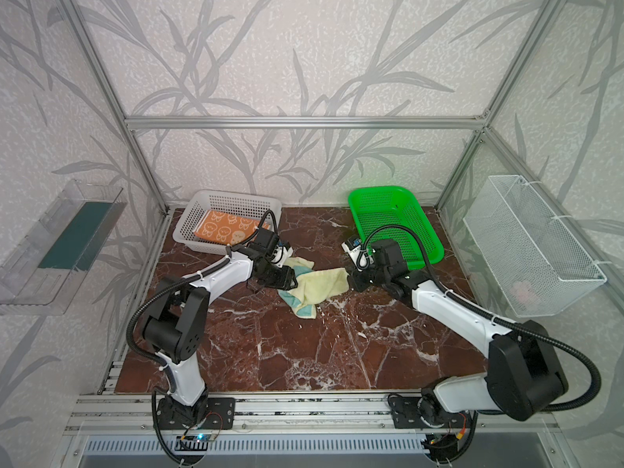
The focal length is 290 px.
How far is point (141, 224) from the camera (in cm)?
112.4
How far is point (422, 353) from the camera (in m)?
0.859
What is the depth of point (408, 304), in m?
0.631
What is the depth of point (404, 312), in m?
0.945
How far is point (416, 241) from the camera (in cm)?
69.2
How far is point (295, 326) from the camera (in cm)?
91.2
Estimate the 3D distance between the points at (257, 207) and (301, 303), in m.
0.436
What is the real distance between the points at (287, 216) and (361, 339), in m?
0.564
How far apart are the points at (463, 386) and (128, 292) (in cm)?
102.8
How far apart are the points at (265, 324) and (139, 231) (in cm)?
61.1
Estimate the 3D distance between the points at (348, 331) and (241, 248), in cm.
44.6
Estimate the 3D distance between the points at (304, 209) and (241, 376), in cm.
69.3
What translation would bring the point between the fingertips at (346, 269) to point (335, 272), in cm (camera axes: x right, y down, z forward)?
-3.1, 1.1, 1.8
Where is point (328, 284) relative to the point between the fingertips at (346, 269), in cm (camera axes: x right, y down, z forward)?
-5.2, 5.0, 2.9
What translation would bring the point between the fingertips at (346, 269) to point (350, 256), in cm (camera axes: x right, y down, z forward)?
-0.7, -5.0, -9.4
